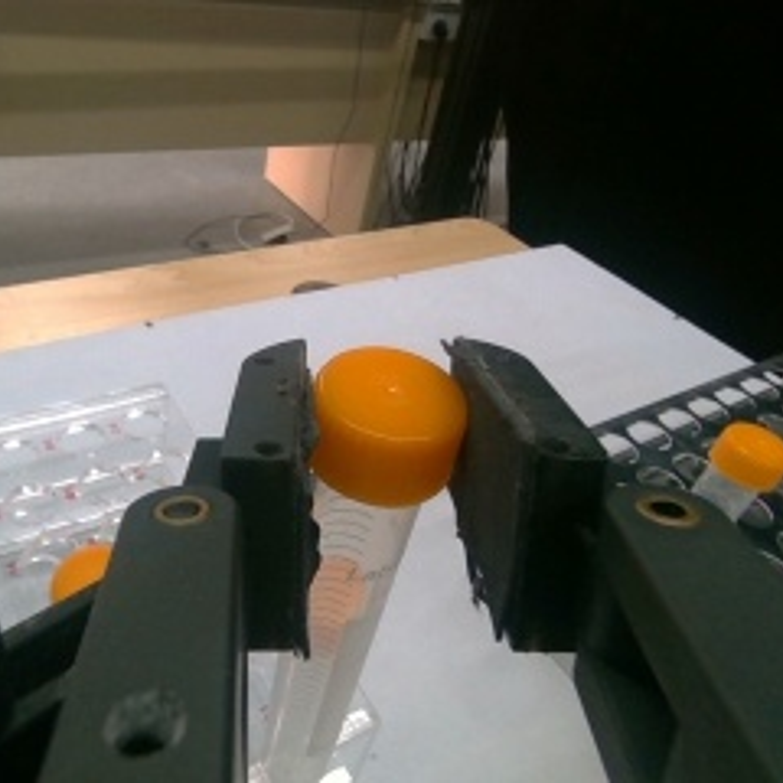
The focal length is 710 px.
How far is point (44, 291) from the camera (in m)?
0.486
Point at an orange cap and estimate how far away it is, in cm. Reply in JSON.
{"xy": [389, 402], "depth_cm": 9.7}
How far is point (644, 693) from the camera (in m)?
0.071
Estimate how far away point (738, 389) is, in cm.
34.8
